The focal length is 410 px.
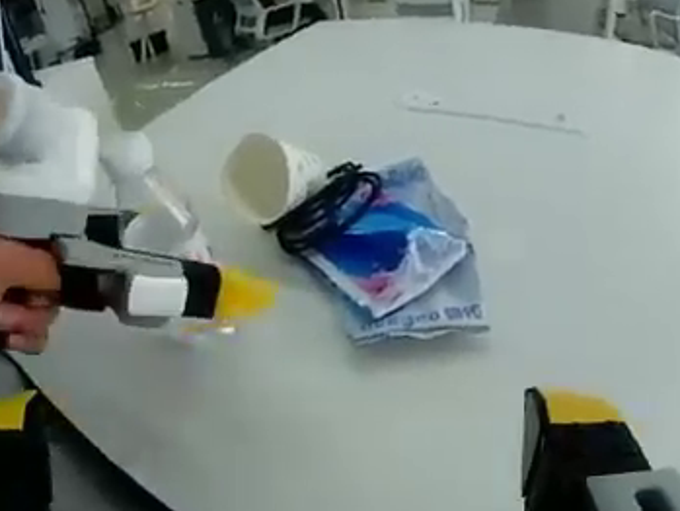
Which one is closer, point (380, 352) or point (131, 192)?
point (131, 192)

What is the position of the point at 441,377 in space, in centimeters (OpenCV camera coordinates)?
(7.3, 8.6, 27.6)

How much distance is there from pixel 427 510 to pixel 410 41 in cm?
90.8

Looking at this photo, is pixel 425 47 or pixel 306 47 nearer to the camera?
pixel 425 47

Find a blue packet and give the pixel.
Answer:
[402, 260]

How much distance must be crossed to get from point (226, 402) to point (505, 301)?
0.749 ft

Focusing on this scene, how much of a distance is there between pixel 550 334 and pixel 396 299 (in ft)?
0.413

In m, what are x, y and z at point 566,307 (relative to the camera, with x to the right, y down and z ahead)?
(0.185, 0.045, 0.298)

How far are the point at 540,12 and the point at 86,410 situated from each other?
158.5cm

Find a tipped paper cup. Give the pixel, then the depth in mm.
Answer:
[271, 176], 335 mm

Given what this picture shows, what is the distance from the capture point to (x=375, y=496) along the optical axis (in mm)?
220

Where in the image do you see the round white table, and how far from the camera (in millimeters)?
(626, 153), 437 millimeters

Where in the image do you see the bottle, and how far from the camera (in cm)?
(154, 215), 24.5 cm

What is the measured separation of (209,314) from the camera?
0.219 meters

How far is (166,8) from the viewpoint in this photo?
425.5 cm

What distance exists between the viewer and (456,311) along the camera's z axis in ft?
0.959

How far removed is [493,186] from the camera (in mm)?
425

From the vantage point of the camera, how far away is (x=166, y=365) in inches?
12.08

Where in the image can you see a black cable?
[334, 207]

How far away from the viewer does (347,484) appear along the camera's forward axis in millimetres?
227

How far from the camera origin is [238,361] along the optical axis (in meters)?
0.306

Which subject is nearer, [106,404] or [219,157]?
[106,404]
